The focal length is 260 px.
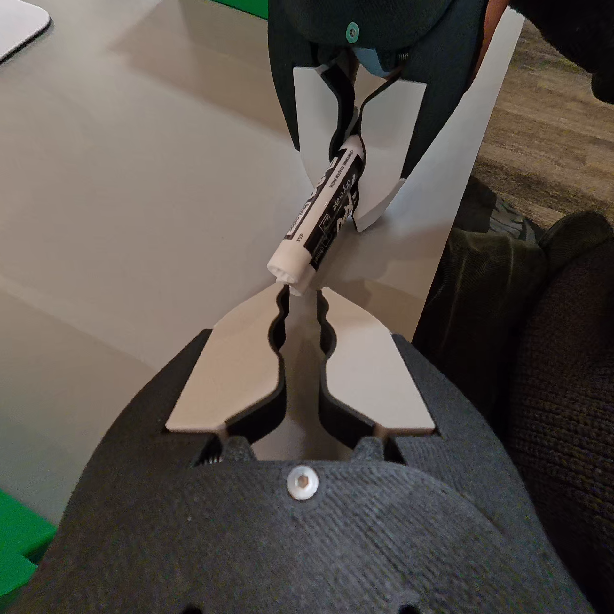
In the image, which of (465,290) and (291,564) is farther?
(465,290)

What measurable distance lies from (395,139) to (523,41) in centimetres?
224.3

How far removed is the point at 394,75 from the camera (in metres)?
0.12

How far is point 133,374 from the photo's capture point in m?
0.16

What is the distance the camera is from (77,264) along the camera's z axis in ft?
0.62

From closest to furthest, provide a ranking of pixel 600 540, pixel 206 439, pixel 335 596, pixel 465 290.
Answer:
pixel 335 596 → pixel 206 439 → pixel 600 540 → pixel 465 290

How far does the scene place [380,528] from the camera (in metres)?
0.04

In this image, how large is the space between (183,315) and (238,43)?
11.88 inches

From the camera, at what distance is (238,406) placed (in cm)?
6.8

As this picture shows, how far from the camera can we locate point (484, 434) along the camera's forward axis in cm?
6.2

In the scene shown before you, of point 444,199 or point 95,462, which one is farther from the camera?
point 444,199

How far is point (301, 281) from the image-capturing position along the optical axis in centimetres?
14.2

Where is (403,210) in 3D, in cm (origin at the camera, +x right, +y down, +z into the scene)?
(7.7, -7.7, 20.6)

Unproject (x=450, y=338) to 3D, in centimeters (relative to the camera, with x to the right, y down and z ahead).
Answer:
(12.3, 2.7, 22.2)

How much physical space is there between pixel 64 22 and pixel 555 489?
58.6 centimetres

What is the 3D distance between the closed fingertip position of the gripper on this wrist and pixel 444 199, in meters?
0.15

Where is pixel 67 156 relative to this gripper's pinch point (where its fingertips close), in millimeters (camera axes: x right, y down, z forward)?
(-206, -121, 78)

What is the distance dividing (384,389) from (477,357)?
0.18 meters

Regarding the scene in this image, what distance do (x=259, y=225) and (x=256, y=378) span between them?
5.98 inches

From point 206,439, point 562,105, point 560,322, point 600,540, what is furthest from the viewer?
point 562,105

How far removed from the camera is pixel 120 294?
0.596 feet

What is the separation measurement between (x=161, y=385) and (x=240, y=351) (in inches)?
0.96

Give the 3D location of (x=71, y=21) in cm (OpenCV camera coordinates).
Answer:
(-26.2, -31.8, 28.7)

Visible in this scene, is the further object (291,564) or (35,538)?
(35,538)

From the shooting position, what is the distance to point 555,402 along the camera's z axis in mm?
143

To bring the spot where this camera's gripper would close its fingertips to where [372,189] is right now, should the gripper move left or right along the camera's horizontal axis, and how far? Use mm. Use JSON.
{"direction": "right", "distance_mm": 40}

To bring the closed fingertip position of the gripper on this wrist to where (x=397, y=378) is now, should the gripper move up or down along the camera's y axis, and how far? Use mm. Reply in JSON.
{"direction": "down", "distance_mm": 30}
